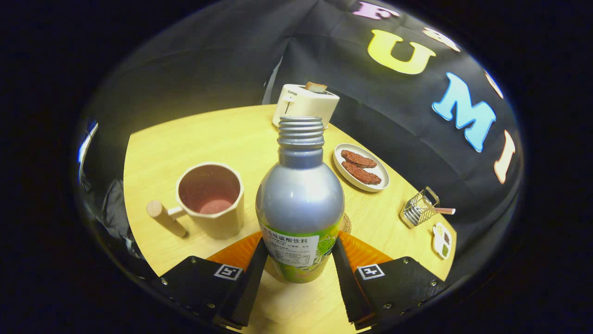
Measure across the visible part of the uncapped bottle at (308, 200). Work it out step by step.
True span ≈ 5.5 cm
Edges: (259, 186), (344, 211)
Apparent span = √((344 − 259)² + (211 − 186)²) = 89 px
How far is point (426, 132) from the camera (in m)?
0.444
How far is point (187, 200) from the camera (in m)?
0.162
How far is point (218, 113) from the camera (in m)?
0.491
